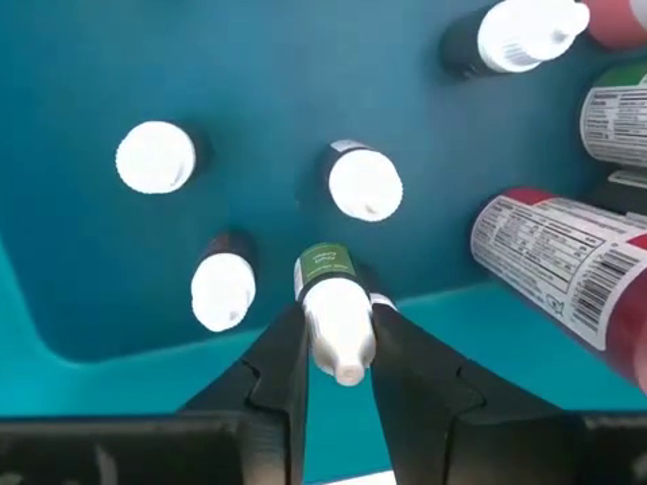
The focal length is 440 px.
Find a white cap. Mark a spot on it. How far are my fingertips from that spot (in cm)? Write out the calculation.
Where the fingertips would meet: pixel (337, 319), depth: about 10.9 cm
White cap: pixel (154, 159), depth: about 10.8 cm
Ahead = object depth - fingertip depth = 10.8 - 10.9 = -0.1 cm
Right of the fingertips: about -4.5 cm
Down from the fingertips: about -3.9 cm
Distance = sqrt(ahead^2 + right^2 + down^2) = sqrt((-0.1)^2 + (-4.5)^2 + (-3.9)^2) = 6.0 cm
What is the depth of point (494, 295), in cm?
16.1
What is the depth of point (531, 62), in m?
0.106
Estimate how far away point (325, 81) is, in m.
0.141
